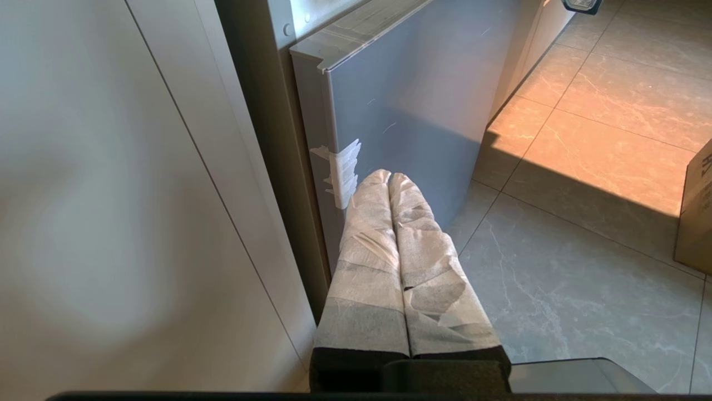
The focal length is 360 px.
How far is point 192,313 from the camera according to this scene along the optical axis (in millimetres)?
441

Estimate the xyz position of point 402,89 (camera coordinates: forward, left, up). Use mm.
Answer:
(453, -64, 141)

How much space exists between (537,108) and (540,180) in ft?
1.36

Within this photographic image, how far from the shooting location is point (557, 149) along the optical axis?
1.36m

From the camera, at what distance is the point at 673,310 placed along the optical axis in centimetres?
96.0

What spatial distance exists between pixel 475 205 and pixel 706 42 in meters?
1.63

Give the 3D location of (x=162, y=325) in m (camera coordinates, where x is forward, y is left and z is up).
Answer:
(0.406, 0.208, -0.135)

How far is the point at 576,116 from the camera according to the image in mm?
1478

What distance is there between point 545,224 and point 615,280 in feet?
0.79

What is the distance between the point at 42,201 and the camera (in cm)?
25.3

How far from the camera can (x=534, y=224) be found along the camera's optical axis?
1153mm

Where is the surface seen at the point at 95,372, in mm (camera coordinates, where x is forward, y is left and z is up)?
(357, 248, -165)

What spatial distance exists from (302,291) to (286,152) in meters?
0.33

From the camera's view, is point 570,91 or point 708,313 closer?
point 708,313

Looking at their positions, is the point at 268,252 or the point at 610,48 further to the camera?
the point at 610,48

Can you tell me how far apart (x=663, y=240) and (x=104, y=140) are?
140.3 cm

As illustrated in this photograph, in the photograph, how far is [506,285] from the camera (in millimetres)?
1029

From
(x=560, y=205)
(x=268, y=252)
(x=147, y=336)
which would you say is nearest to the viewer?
(x=147, y=336)

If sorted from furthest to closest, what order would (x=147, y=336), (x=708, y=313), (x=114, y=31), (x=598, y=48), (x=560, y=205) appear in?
(x=598, y=48)
(x=560, y=205)
(x=708, y=313)
(x=147, y=336)
(x=114, y=31)

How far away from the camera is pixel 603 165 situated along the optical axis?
1.30 metres

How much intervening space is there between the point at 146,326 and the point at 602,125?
1662 mm

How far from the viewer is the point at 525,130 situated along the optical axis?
1.44 meters

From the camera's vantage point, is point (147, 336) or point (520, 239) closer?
point (147, 336)
